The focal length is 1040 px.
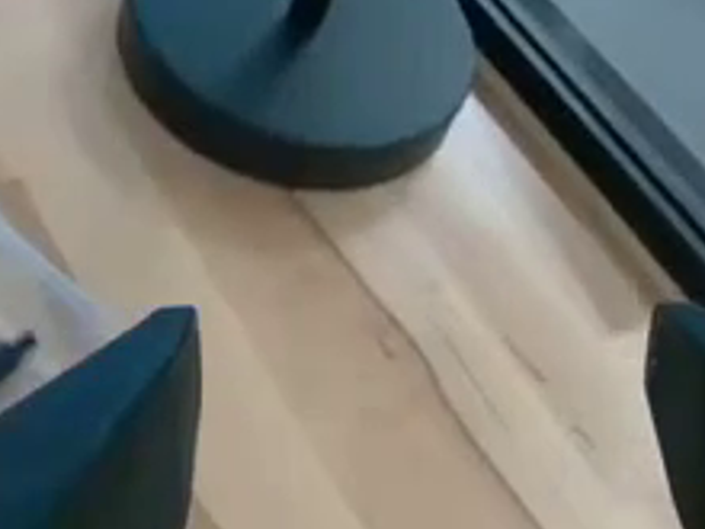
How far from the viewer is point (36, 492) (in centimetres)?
6.7

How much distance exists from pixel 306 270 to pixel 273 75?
7.9 cm

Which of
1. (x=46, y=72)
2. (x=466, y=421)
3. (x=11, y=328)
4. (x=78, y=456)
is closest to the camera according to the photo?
(x=78, y=456)

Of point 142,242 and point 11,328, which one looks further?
point 142,242

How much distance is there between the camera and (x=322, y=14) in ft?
1.39

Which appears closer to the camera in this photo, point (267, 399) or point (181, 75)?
point (267, 399)

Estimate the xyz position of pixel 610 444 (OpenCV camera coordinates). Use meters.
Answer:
(0.094, 0.065, 0.384)

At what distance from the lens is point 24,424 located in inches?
3.02

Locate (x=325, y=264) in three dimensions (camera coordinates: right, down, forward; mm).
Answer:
(-10, -1, 393)

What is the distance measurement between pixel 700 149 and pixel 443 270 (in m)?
1.65

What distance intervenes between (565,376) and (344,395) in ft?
0.29

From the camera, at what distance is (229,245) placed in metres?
0.39

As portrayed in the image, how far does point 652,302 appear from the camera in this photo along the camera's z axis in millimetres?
431

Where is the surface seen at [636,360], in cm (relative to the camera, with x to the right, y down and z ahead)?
(11.1, 3.7, 41.1)

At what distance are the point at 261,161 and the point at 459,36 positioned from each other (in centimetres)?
11.5

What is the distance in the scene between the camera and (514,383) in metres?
0.39

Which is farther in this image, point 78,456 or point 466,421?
point 466,421

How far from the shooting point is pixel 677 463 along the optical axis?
102 mm

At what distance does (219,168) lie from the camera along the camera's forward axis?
405mm

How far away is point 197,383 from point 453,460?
269 millimetres

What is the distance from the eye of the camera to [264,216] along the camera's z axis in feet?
1.30

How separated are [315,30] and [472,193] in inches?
3.72

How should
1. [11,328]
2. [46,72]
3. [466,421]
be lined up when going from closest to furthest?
[11,328], [466,421], [46,72]
